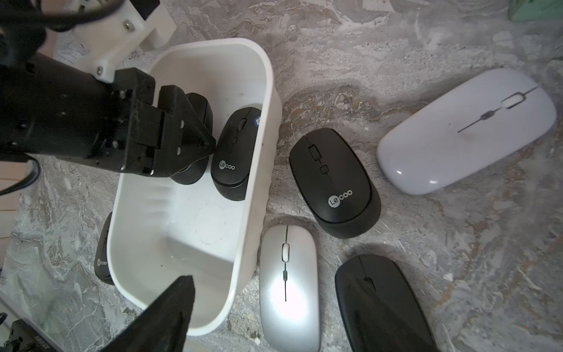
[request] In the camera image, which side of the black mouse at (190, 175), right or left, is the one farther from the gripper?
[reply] left
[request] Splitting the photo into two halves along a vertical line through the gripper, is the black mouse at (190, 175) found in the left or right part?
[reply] left
